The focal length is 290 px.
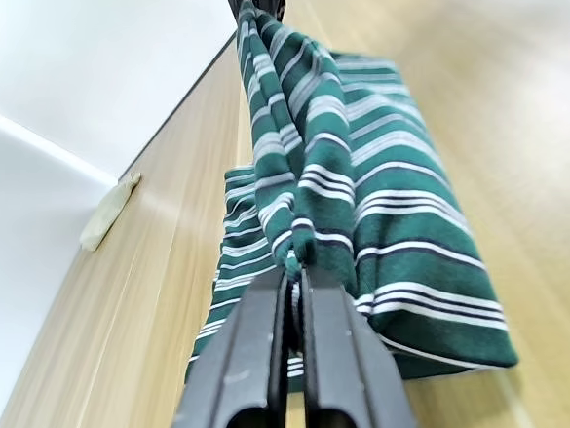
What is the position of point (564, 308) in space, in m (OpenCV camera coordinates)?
(0.106, 0.036, 0.107)

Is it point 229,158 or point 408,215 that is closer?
point 408,215

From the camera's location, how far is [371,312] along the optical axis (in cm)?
10.3

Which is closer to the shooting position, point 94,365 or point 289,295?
point 289,295

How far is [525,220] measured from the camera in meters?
0.132

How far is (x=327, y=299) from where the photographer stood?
0.240ft

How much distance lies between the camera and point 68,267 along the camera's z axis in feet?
2.590

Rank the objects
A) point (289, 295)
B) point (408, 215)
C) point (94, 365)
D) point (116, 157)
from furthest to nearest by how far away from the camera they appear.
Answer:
1. point (116, 157)
2. point (94, 365)
3. point (408, 215)
4. point (289, 295)

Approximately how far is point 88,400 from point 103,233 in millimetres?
446

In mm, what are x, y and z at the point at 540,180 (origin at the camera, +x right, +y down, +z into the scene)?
(119, -15, 137)

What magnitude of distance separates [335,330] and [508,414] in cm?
9.3

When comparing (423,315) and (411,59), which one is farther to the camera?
(411,59)

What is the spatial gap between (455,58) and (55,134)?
3.364 feet

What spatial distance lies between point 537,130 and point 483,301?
0.104 m

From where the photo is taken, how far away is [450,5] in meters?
0.250

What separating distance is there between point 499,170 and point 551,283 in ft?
0.206

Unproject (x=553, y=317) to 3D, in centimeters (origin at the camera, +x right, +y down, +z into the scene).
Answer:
(10.3, 3.9, 10.8)

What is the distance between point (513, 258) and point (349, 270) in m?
0.078

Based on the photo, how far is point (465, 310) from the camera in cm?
10.0

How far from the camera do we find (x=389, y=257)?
4.42 inches

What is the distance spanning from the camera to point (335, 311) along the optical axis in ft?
0.227

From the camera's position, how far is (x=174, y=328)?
28.0cm

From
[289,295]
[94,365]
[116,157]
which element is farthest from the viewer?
[116,157]
